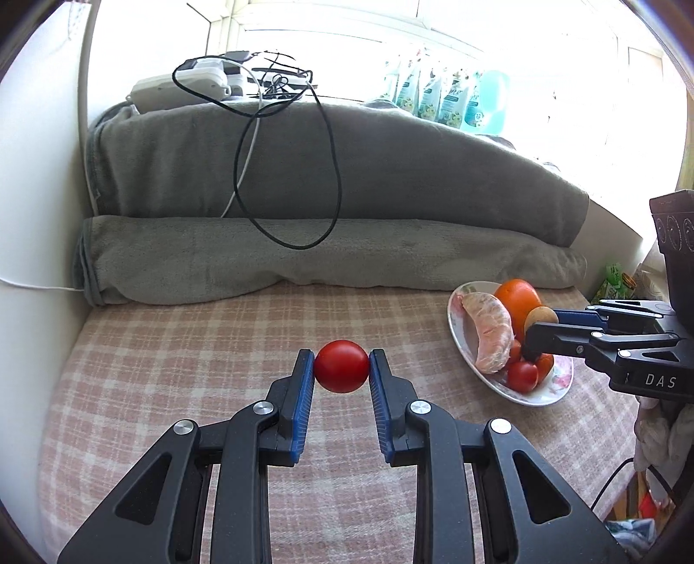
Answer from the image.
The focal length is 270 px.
In this photo, of the pink checked cloth at column 173, row 347 and the rolled grey blanket at column 303, row 256, the more distant one is the rolled grey blanket.
The distance between the lens and the small red tomato at column 341, row 365 is 11.1 centimeters.
In this image, the depth of the plate at column 559, row 382 is roughly 20.2 centimeters.
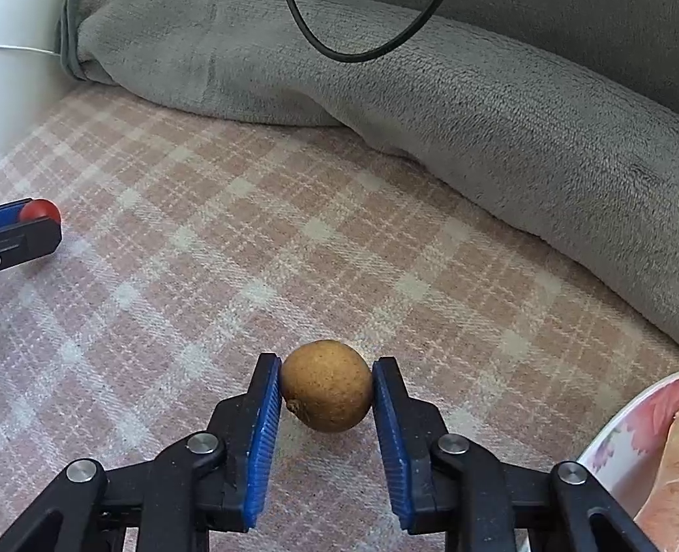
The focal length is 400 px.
In this photo, of the spot at pixel column 284, row 173 and the flowered plate at column 639, row 421, the more distant one is the spot at pixel column 284, row 173.
The distance between the lens and the brown round fruit at column 328, row 386 is 10.6 centimeters.
In this image, the depth of the tomato at column 44, row 209 is roughly 15.7 centimeters.
